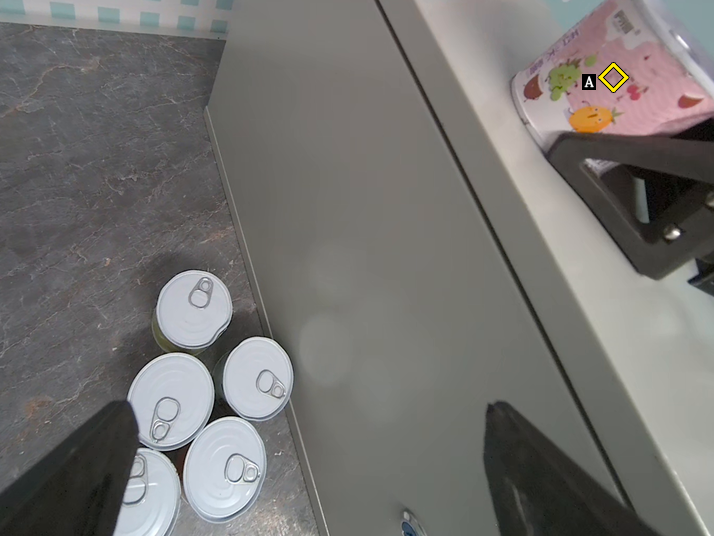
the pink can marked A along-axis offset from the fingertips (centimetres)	11.3
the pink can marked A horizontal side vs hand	right
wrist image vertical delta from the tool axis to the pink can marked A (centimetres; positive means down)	-7.0
